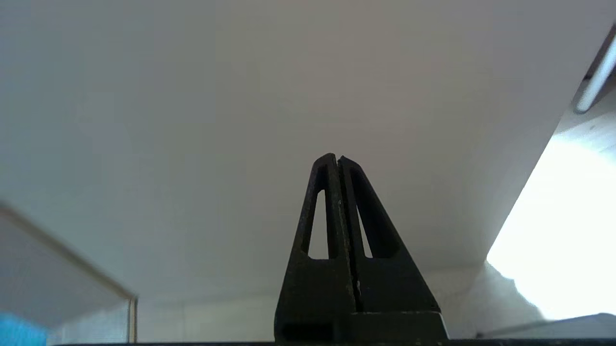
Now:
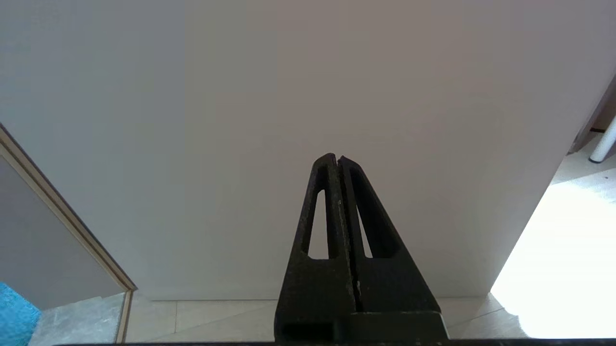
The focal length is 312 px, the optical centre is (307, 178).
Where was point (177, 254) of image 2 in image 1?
[172, 265]
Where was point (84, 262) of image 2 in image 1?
[81, 282]
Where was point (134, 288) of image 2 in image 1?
[137, 296]
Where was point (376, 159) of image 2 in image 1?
[361, 155]
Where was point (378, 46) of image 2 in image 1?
[350, 44]
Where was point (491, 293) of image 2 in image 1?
[487, 261]
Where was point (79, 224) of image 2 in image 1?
[66, 250]
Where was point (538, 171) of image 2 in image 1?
[528, 147]
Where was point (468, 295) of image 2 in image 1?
[464, 263]
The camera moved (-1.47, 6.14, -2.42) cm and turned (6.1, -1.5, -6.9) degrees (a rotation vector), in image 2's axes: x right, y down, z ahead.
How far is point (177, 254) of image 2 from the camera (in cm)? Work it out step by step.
Match in image 1: (172, 265)
Lens distortion: small
Without the rotation = (172, 265) rotated by (-6.1, 1.5, 6.9) degrees = (166, 284)
Disparity in y = 284 - 254 = 30 px
Pixels from centre = 284 - 178 = 106 px
Depth = (focal length × move down - pixels from centre × move ahead) / disparity = (312 × 6.14 - 106 × (-2.42)) / 30 = (1915.68 - (-256.52)) / 30 = 2172.2 / 30 = 72.4 cm
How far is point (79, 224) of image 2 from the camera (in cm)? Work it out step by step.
Match in image 1: (66, 250)
Lens distortion: small
Without the rotation = (66, 250) rotated by (-6.1, 1.5, 6.9) degrees = (64, 254)
Disparity in y = 254 - 224 = 30 px
Pixels from centre = 254 - 178 = 76 px
Depth = (focal length × move down - pixels from centre × move ahead) / disparity = (312 × 6.14 - 76 × (-2.42)) / 30 = (1915.68 - (-183.92)) / 30 = 2099.6 / 30 = 70.0 cm
